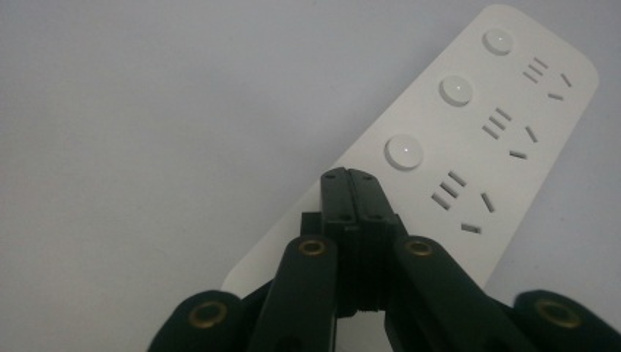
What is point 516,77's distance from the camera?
155 millimetres

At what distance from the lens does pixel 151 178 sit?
138 mm

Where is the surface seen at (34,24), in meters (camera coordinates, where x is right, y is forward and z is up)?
(-0.139, 0.160, 0.076)

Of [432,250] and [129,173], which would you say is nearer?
[432,250]

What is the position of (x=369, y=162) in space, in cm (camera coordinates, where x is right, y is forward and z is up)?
(2.4, 12.7, 0.5)

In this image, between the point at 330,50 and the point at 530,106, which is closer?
the point at 530,106

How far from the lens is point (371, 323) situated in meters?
0.09

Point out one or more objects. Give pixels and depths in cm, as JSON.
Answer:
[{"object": "power strip", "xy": [506, 138], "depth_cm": 14.1}]

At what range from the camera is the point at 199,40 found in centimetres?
17.1

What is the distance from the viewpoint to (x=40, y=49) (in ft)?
0.51

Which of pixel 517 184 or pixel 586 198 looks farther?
pixel 586 198

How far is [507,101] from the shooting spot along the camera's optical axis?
0.15 metres

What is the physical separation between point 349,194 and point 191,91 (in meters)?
0.11

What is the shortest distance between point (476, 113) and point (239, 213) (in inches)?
4.54

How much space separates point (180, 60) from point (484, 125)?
15.1 cm

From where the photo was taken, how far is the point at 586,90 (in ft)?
0.52

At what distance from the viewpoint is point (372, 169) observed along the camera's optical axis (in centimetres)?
12.6

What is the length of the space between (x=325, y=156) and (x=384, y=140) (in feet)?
0.11
